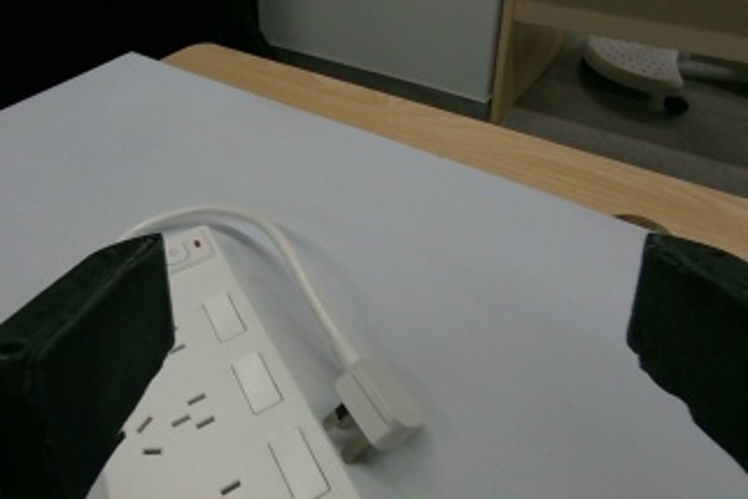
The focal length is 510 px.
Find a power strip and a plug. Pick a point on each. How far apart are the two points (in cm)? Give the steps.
Power strip: pixel (224, 439), depth ≈ 20.9 cm
Plug: pixel (378, 409), depth ≈ 20.7 cm
Difference across the image ≈ 6.5 cm
Depth difference = 20.9 − 20.7 = 0.2 cm
Straight-line distance = √(difference across the image² + depth difference²) = √(6.5² + 0.2²) = 6.5 cm
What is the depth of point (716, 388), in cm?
7.5
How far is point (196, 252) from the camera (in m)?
0.292
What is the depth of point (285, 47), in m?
1.771
